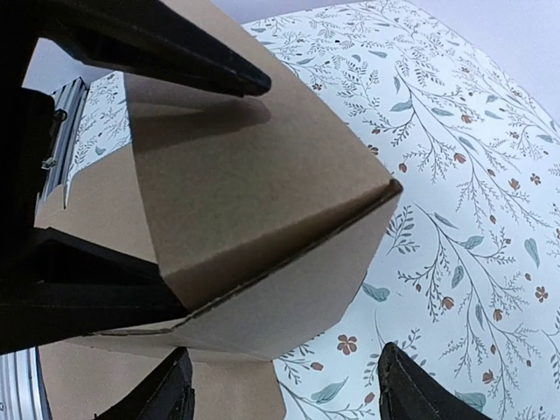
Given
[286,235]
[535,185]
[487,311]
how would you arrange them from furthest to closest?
[535,185]
[487,311]
[286,235]

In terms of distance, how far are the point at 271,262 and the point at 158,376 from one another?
4.8 centimetres

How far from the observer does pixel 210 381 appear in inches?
8.19

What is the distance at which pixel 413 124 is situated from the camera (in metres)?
0.32

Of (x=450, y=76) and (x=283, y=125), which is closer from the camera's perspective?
(x=283, y=125)

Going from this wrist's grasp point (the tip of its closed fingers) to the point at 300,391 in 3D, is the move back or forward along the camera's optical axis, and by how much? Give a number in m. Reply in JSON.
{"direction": "forward", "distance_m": 0.107}

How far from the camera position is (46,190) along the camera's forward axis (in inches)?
13.48

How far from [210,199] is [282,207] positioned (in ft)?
0.05

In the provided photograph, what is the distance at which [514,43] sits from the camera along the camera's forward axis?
1.064 ft

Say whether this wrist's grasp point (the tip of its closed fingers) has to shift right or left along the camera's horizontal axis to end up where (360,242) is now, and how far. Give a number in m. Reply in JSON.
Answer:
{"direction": "right", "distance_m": 0.021}

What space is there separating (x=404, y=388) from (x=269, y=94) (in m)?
0.10

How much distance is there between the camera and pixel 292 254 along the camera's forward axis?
0.07 metres

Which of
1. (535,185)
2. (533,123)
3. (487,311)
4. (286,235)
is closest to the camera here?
(286,235)

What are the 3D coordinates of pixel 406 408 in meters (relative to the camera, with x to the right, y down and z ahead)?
(0.037, 0.060, 0.070)

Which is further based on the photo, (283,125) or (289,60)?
(289,60)

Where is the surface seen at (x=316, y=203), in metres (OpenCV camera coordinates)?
(0.008, -0.001, 0.065)

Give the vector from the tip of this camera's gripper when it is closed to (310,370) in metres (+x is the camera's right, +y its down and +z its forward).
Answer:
(0.021, 0.073, 0.114)

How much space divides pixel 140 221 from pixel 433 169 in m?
0.32

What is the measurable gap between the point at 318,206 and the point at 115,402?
0.27m

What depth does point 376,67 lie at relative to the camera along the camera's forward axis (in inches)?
15.19

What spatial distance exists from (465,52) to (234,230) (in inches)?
21.63

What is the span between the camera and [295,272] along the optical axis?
0.245 ft

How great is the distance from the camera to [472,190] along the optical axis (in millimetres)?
269

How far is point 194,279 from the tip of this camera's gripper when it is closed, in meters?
0.05

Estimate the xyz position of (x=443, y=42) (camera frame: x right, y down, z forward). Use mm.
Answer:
(287, -294, 420)

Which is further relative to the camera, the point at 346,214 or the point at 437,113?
the point at 437,113

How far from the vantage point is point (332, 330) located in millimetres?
222
